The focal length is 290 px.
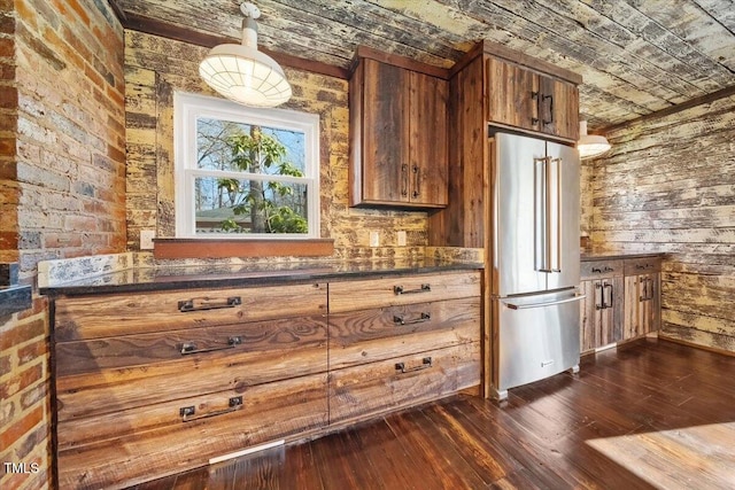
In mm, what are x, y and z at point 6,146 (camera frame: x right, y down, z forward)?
(-1260, -345, 1010)

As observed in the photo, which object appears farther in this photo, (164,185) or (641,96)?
(641,96)

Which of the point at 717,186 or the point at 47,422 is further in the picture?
the point at 717,186

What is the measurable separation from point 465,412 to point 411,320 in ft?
2.33

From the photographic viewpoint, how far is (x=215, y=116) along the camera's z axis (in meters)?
2.02

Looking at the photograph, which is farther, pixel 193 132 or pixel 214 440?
pixel 193 132

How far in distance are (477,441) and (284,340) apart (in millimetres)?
1180

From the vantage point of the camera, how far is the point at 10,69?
1004 mm

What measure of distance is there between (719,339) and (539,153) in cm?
270

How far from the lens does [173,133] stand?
6.18 feet

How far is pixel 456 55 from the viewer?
2.12 m

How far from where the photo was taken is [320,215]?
2.26 m

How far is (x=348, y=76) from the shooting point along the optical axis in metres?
2.29

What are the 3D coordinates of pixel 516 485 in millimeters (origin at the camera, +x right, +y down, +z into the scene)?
(659, 1069, 1282)

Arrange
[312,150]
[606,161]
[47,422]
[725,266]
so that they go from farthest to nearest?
1. [606,161]
2. [725,266]
3. [312,150]
4. [47,422]

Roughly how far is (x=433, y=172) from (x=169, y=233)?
1.90 metres

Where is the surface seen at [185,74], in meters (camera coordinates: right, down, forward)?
(-1.19, -1.12, 1.89)

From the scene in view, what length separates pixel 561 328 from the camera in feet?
7.29

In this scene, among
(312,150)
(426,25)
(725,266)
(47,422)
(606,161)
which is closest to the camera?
(47,422)

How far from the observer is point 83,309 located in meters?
1.18

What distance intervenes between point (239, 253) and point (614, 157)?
431 centimetres

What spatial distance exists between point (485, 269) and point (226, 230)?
1.84 m

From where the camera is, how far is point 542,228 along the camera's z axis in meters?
2.10
